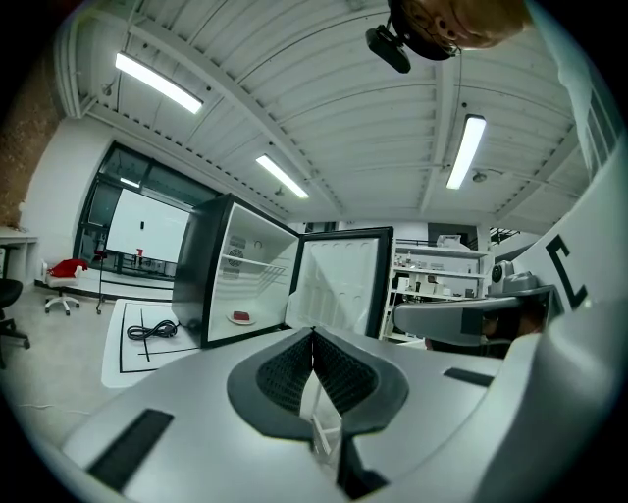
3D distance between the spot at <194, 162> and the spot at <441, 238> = 5.32 m
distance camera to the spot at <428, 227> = 3.18 m
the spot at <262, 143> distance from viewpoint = 1.96 m
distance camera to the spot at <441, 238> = 2.57 m
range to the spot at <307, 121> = 1.52 m
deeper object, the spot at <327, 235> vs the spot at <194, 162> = the spot at <194, 162>
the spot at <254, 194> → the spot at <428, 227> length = 4.56 m
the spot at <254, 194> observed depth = 3.64 m
